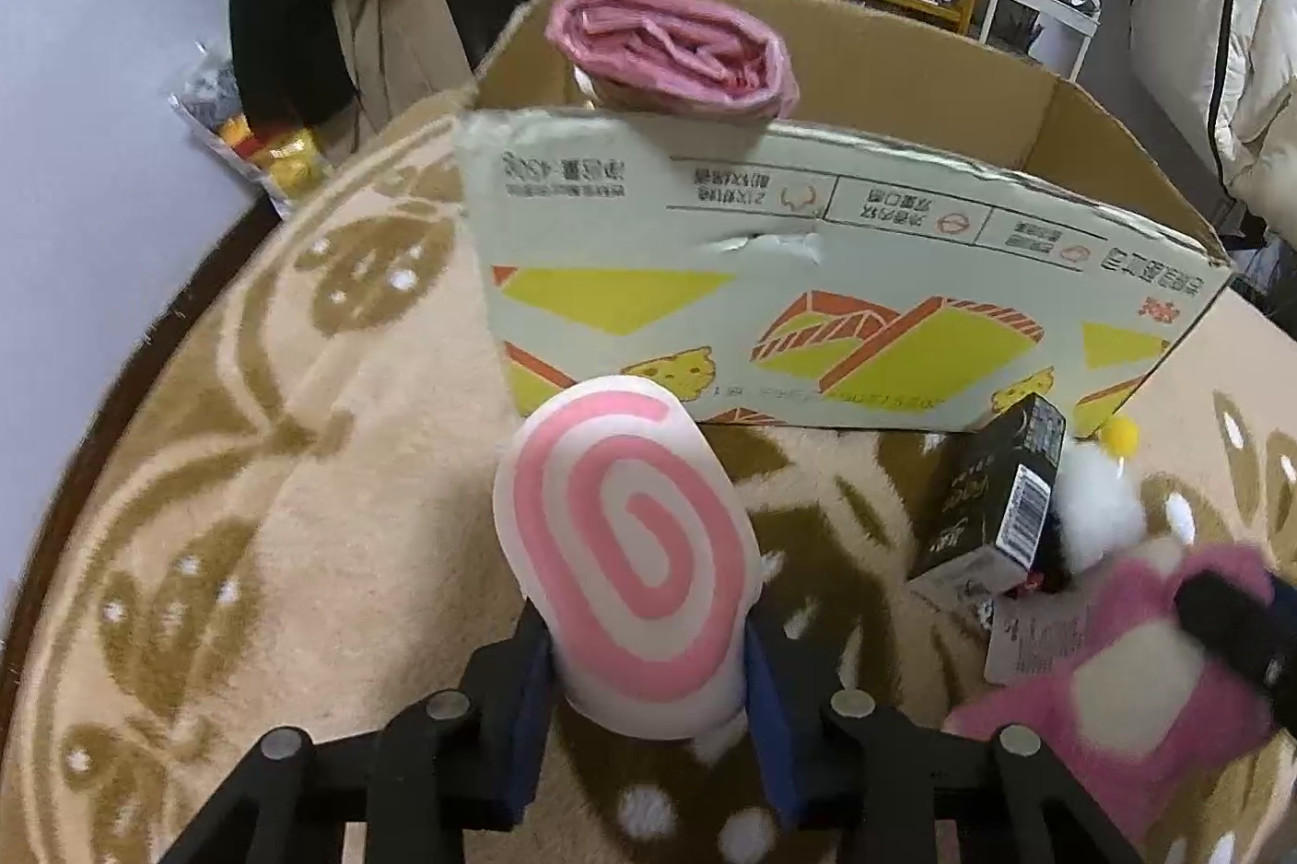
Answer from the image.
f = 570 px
The real-world width of the spiral plush is close to 5 centimetres.
A string stretched from the cardboard box at (x=841, y=292) to the spiral plush at (x=634, y=559) would measure 9 centimetres.
The range from the camera to the white fluffy toy is 14 centimetres.
The rolled pink cloth has a depth from the camera of 8 centimetres.
Out of the spiral plush and the small black carton, closest to the camera is the spiral plush.
